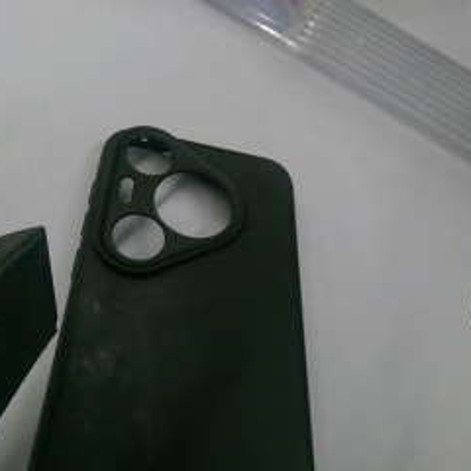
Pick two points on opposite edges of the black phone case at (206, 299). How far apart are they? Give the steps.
Real size ≈ 7.6 cm
Opposite edges: (69, 299), (299, 299)
Size in pixels = 299 - 69 = 230 px
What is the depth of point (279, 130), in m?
0.206
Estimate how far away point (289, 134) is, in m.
0.206
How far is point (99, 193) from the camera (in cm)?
14.8
